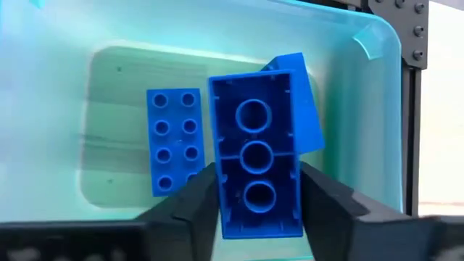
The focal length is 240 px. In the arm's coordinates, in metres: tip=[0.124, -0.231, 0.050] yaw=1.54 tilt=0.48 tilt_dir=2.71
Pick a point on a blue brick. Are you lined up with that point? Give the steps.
Blue brick: pixel (253, 138)
Going straight down, the gripper lands at: (259, 171)
Error right in the picture ≈ -0.009 m
Error up in the picture ≈ 0.014 m
Picture right, in the arm's axes = (cos(yaw), sin(yaw)) = (cos(1.54), sin(1.54)) = (0.031, 1.000)
Picture up, in the arm's axes = (-sin(yaw), cos(yaw)) = (-1.000, 0.031)
Move = error right * picture right + error up * picture up = -0.009 * (0.031, 1.000) + 0.014 * (-1.000, 0.031) = (-0.014, -0.009) m
Target = tip + move = (0.124, -0.231) + (-0.014, -0.009) = (0.110, -0.240) m
Distance to move = sqrt((-0.014)^2 + (-0.009)^2) = 0.017 m
Lined up (within 0.02 m)? 0.017 < 0.02, so yes
